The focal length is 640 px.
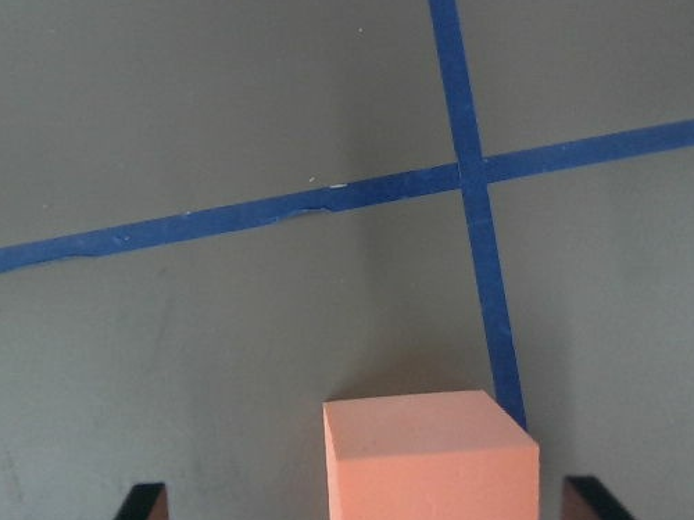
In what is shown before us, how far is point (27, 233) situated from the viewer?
229 millimetres

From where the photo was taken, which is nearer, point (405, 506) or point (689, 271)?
point (405, 506)

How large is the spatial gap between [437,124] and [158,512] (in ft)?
0.531

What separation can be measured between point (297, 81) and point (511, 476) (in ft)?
0.488

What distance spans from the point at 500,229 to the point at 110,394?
157 mm

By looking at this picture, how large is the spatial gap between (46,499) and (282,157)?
15.7cm

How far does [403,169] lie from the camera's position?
237mm

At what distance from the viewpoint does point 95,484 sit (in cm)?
23.9

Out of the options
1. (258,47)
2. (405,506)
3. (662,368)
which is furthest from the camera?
(662,368)

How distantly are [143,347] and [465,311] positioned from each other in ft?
0.395

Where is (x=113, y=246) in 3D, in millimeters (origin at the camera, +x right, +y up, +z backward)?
(-85, 5, -231)

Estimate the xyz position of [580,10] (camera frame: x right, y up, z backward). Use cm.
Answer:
(8.4, 9.0, -23.7)

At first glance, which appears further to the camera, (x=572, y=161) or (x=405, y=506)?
(x=572, y=161)

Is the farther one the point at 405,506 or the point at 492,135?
the point at 492,135

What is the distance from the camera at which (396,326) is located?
241 millimetres

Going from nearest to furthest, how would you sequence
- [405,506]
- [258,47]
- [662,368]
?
1. [405,506]
2. [258,47]
3. [662,368]

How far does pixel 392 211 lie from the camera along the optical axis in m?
0.238

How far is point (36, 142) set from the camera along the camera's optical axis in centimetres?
22.6

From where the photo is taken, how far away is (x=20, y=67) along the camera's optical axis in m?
0.224

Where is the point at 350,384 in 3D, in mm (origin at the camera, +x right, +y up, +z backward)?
(1, -47, -242)

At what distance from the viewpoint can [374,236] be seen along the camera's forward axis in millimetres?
238

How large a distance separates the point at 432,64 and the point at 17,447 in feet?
0.686

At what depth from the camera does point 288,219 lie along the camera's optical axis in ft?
0.772
